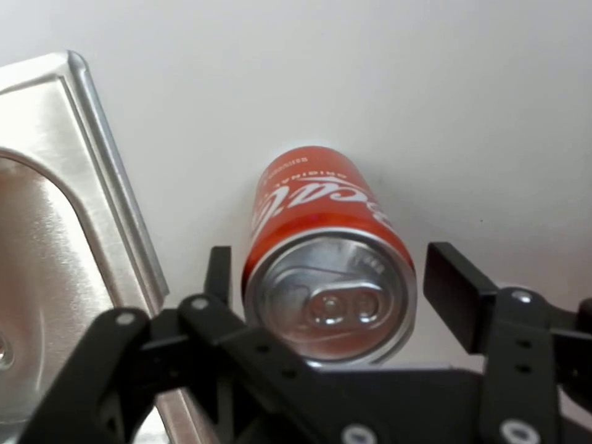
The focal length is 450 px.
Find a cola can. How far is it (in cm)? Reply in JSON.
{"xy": [328, 272], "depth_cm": 14.2}
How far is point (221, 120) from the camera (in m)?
0.226
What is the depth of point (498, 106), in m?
0.218
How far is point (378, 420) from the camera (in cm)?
7.4
